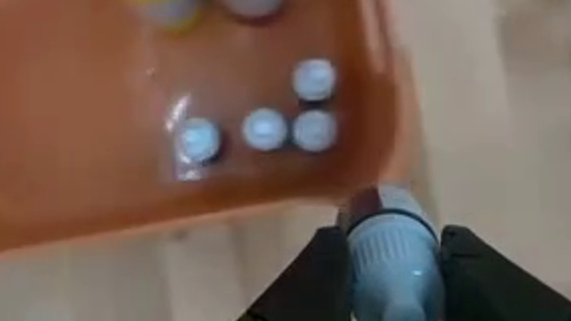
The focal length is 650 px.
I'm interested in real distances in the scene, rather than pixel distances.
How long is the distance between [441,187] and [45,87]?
193mm

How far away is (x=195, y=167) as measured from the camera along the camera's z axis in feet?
1.021

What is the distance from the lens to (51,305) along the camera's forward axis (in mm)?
314

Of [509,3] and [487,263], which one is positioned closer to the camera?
[487,263]

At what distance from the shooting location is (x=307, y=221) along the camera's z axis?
0.313m

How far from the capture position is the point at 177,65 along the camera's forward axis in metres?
0.314

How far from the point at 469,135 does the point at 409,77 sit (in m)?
0.041

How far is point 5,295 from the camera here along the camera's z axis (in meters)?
0.314

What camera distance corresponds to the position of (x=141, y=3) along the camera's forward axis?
25.9 centimetres

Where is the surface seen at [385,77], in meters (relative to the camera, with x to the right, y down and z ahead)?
(0.038, -0.032, 0.246)

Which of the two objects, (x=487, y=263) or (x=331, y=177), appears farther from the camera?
(x=331, y=177)

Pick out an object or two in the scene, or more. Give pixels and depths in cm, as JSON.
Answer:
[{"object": "tiny pale food coloring bottle", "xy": [391, 293], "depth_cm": 9.2}]

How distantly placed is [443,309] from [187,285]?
228 mm

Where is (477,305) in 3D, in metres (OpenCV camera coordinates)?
(0.025, 0.019, 0.083)

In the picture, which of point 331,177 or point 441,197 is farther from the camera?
point 441,197

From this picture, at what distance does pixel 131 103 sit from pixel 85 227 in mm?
61

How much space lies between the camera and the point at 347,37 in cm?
29.9

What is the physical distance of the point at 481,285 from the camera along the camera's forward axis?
83mm
